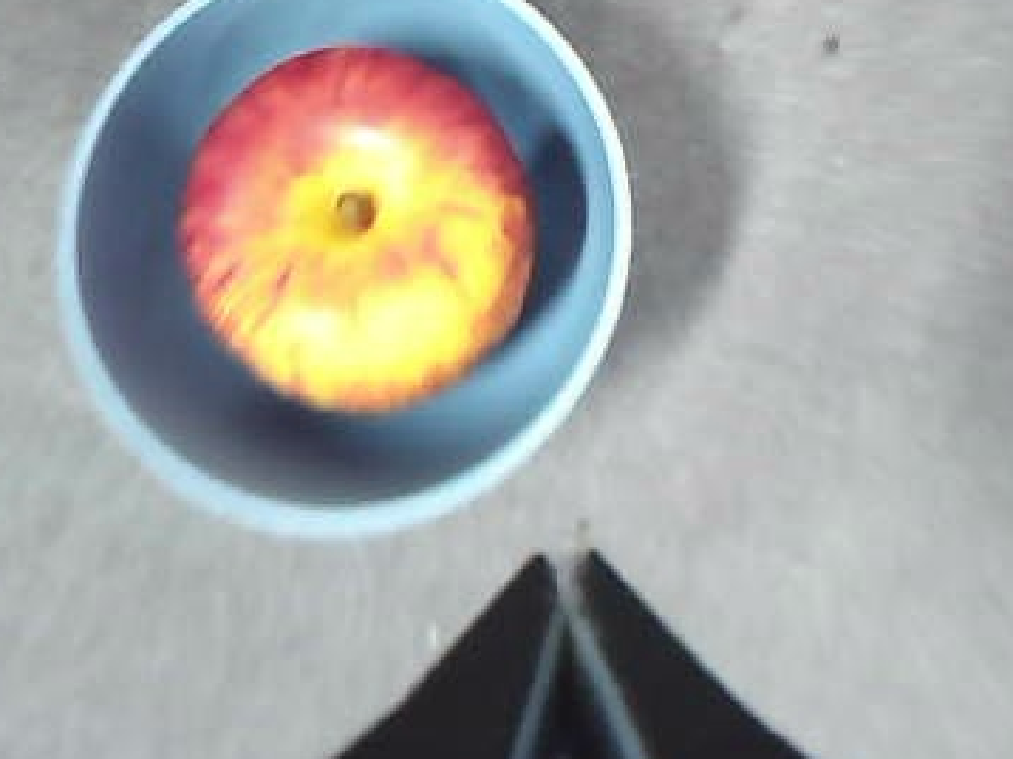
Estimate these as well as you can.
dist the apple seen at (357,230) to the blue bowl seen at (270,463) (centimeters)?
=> around 5.9cm
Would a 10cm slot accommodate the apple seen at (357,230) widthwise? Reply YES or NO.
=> YES
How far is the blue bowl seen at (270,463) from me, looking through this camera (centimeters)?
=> around 28.1cm
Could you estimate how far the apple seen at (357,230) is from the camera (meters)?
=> around 0.258m
